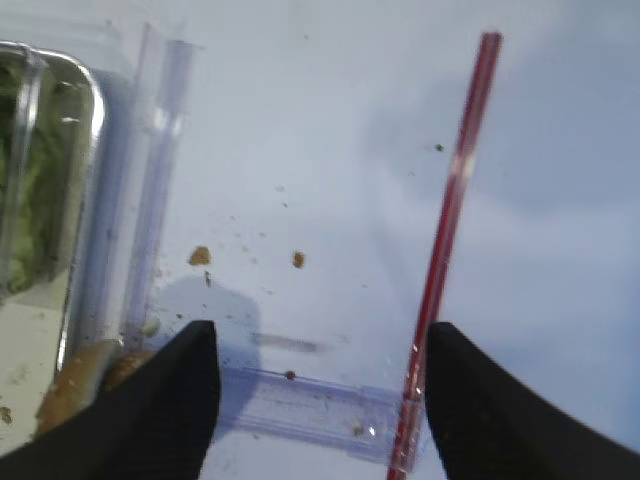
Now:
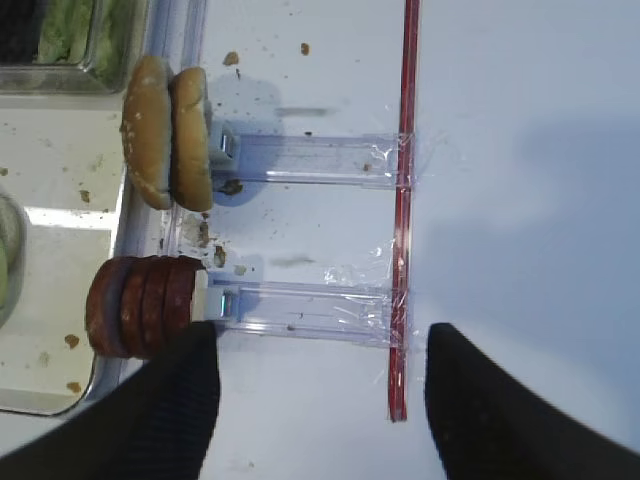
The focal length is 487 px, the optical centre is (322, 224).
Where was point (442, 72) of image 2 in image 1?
[470, 321]
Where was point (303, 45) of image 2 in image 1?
[297, 255]
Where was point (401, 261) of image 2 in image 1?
out of view
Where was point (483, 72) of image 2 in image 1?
[522, 331]
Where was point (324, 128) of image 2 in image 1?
[313, 370]
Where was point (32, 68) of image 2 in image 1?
out of view
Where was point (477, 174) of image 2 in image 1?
hidden
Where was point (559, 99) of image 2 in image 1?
[608, 382]
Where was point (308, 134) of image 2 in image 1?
[292, 376]
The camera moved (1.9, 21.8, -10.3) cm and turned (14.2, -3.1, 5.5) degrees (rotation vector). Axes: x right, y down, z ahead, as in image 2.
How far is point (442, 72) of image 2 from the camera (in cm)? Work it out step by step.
Same point in image 1: (470, 321)
Lens distortion: small
With the camera's turn undone = (470, 321) rotated by (-14.2, 3.1, -5.5) degrees = (529, 441)
Shift in y = 441 - 72 = 369 px
Pixels from centre = 441 - 224 = 217 px
Depth = (focal length * move down - pixels from centre * move ahead) / shift = (487 * 21.8 - 217 * (-10.3)) / 369 = (10616.6 - (-2235.1)) / 369 = 12851.7 / 369 = 34.8 cm
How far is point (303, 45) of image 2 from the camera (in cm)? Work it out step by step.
Same point in image 1: (297, 255)
Lens distortion: small
With the camera's turn undone = (297, 255) rotated by (-14.2, 3.1, -5.5) degrees = (332, 382)
Shift in y = 382 - 45 = 337 px
Pixels from centre = 382 - 224 = 158 px
Depth = (focal length * move down - pixels from centre * move ahead) / shift = (487 * 21.8 - 158 * (-10.3)) / 337 = (10616.6 - (-1627.4)) / 337 = 12244 / 337 = 36.3 cm
